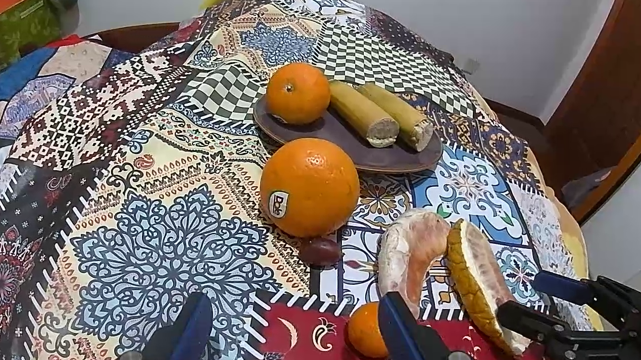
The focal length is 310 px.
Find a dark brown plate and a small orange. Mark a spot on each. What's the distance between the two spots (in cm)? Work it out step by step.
Dark brown plate: pixel (395, 157), depth ≈ 28.2 cm
Small orange: pixel (297, 96), depth ≈ 26.9 cm
Offset in the image plane ≈ 10.8 cm
Depth offset = 28.2 − 26.9 = 1.3 cm
Total distance = √(offset in the image plane² + depth offset²) = √(10.8² + 1.3²) = 10.9 cm
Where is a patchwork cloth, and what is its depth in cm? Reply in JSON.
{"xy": [123, 205], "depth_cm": 19.4}
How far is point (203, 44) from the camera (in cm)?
35.8
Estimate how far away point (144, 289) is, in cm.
16.6
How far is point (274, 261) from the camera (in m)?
0.199
